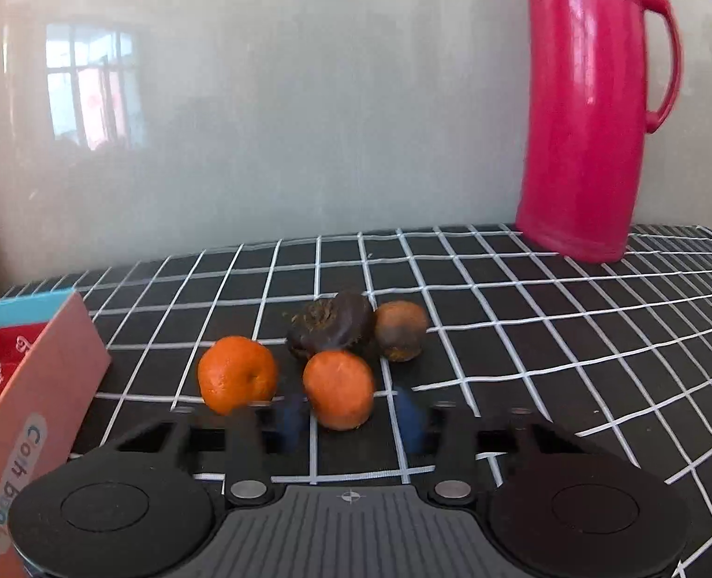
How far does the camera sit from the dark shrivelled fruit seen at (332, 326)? 17.6 cm
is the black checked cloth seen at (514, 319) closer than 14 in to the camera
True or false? True
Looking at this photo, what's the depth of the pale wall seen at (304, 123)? 30.9 cm
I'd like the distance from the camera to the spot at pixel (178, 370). 18.4 cm
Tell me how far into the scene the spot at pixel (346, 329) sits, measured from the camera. 17.4 cm
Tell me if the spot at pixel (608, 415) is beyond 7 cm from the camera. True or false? True
